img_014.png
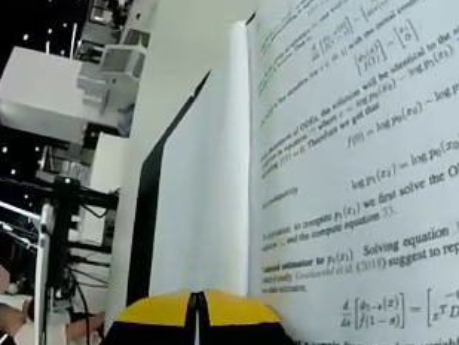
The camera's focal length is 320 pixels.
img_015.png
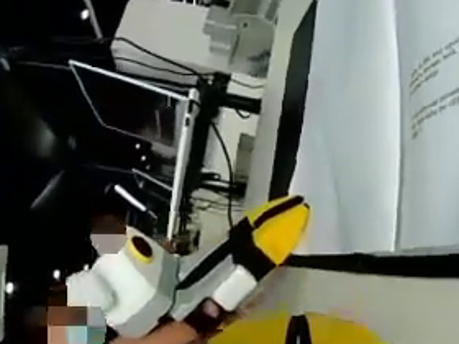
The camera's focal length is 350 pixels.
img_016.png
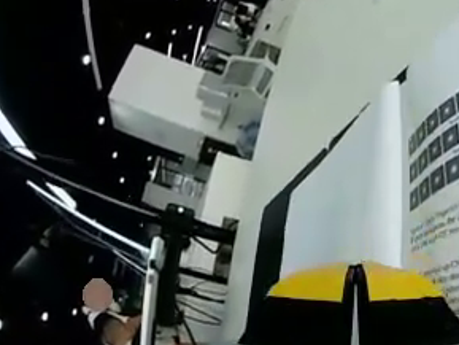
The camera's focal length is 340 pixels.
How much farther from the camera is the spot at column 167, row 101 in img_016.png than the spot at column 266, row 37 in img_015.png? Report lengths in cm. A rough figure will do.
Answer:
94 cm
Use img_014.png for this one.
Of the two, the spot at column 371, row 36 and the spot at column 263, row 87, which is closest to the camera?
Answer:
the spot at column 371, row 36
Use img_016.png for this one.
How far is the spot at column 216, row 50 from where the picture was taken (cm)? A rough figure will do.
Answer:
around 510 cm
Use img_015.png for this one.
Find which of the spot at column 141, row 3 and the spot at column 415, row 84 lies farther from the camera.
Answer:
the spot at column 141, row 3
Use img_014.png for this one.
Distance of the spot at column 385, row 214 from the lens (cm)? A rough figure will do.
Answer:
around 7 cm
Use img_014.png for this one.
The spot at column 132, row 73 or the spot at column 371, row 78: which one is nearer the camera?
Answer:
the spot at column 371, row 78
